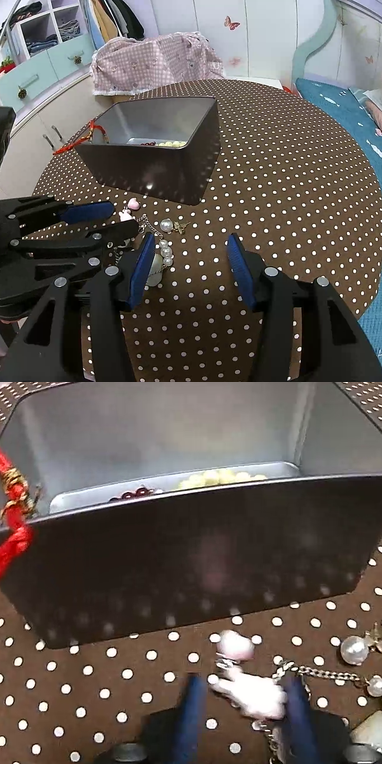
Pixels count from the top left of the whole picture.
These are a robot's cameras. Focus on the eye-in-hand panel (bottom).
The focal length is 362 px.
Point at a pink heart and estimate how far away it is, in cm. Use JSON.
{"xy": [236, 644], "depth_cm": 13.2}
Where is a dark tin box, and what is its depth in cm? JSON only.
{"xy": [186, 546], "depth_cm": 10.5}
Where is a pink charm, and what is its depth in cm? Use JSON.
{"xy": [251, 694], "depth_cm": 12.3}
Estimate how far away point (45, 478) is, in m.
0.159
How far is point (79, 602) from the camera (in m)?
0.113
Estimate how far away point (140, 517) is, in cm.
9.0
